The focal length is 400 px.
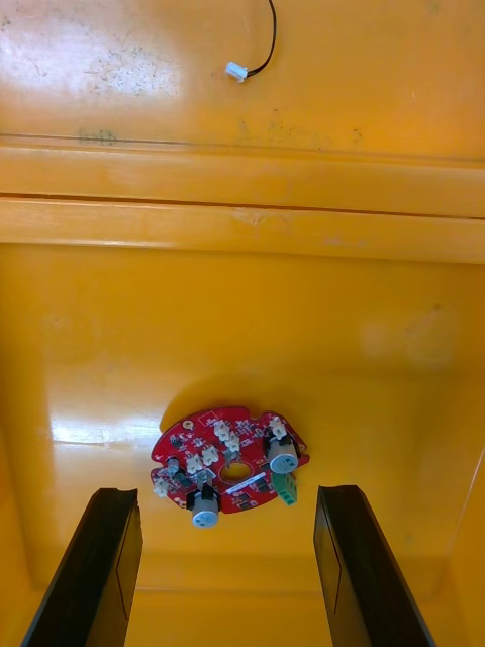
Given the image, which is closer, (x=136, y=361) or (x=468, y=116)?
(x=468, y=116)

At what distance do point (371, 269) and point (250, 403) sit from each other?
101 mm

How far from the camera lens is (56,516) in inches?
10.58

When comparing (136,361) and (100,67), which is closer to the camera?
(100,67)

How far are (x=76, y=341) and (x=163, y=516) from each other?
13.6 cm

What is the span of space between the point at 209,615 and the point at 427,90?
35.5 centimetres

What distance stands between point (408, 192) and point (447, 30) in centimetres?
9.6

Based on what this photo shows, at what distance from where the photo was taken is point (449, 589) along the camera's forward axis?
282mm

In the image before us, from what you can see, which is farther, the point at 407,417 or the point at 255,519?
the point at 255,519

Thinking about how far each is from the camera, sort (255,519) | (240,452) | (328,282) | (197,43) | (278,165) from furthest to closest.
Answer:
1. (255,519)
2. (240,452)
3. (328,282)
4. (197,43)
5. (278,165)

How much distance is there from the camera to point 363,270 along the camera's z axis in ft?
0.668

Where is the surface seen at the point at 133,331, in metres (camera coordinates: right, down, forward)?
(-0.054, 0.009, 0.217)

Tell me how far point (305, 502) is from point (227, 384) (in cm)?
10.4

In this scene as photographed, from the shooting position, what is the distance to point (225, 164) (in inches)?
4.95

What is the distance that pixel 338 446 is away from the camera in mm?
244

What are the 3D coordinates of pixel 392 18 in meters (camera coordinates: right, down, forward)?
(0.067, -0.124, 0.165)

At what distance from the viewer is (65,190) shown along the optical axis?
129 millimetres

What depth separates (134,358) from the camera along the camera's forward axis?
0.731 ft

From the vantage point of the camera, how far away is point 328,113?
0.178 m

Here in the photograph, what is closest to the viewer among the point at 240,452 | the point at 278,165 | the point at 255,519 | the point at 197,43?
the point at 278,165

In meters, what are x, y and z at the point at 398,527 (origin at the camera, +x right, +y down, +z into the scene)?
(0.114, 0.146, 0.269)

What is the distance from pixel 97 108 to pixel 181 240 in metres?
0.092

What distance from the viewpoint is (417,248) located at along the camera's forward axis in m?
0.134
